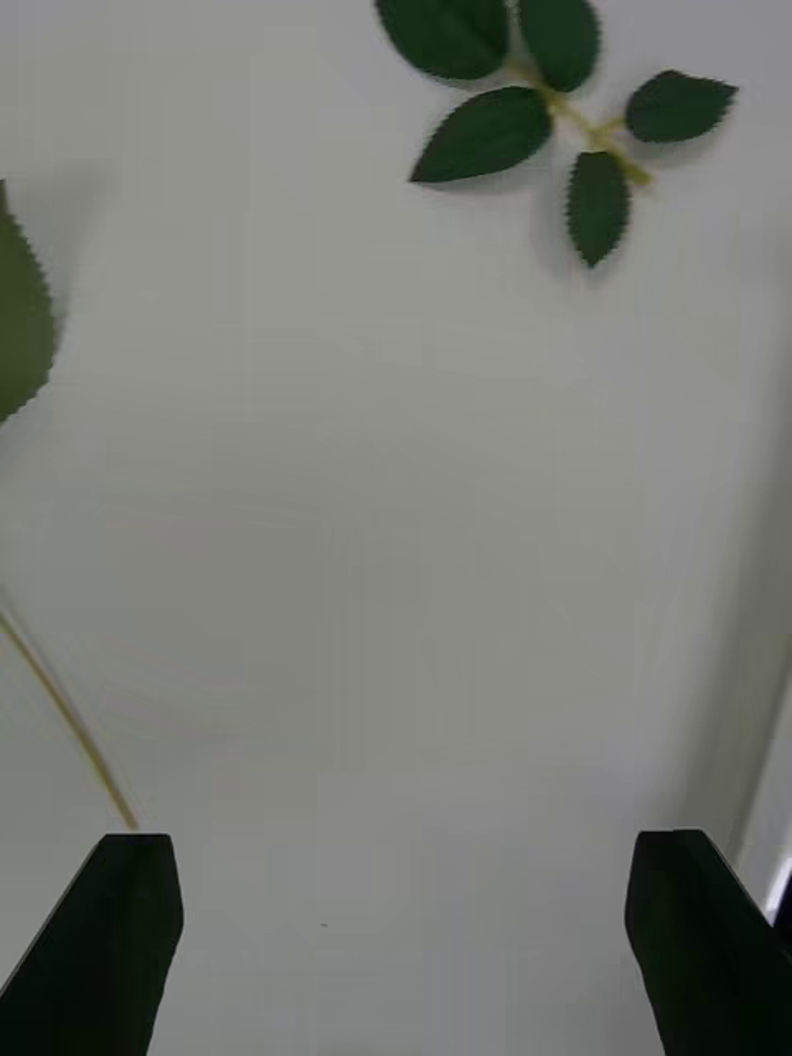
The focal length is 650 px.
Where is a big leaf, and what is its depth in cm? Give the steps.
Location: (499, 129)
Endpoints: (424, 151), (548, 116)
Span in the image = sqrt((548 - 424)^2 + (151 - 116)^2) = 129 px
True span ≈ 5.0 cm
Distance from the camera = focal length * true span / span in the image = 650 * 5.0 / 129 = 25.2 cm
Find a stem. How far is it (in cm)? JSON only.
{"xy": [553, 101], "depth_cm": 25.6}
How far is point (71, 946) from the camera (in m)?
0.077
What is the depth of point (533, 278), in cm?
26.7
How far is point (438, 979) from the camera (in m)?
0.310
